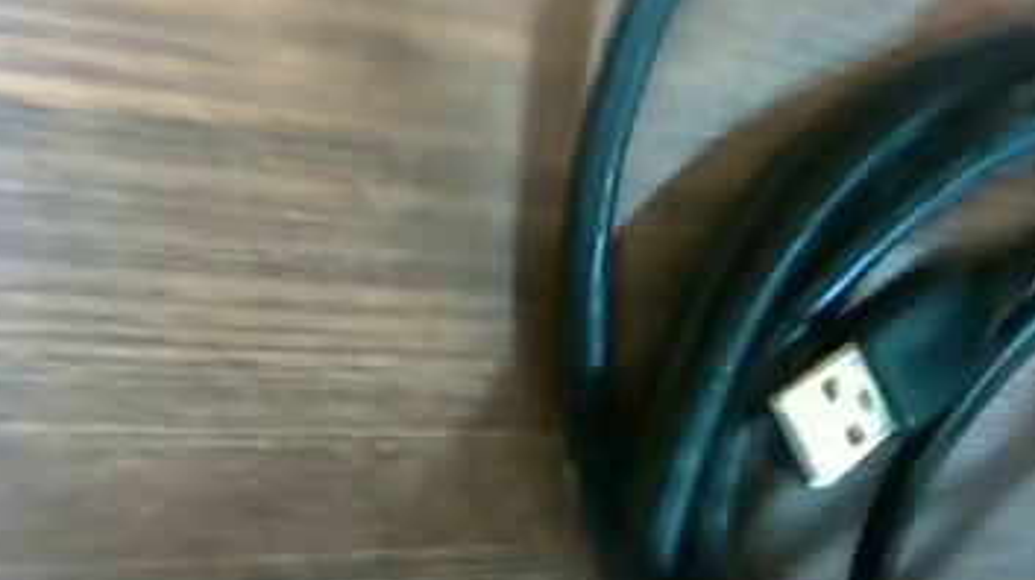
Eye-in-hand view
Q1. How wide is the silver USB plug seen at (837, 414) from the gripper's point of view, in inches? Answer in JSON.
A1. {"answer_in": 0.5}

